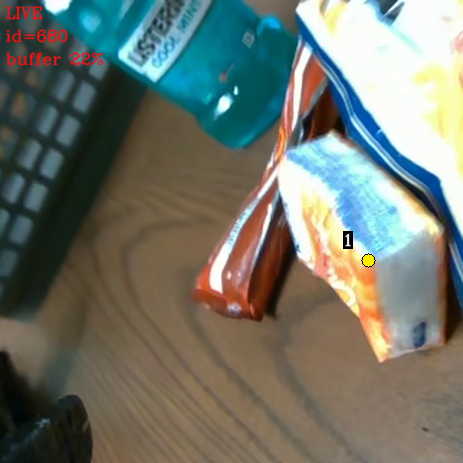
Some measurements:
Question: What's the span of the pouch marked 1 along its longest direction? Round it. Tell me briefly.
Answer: About 3 inches.

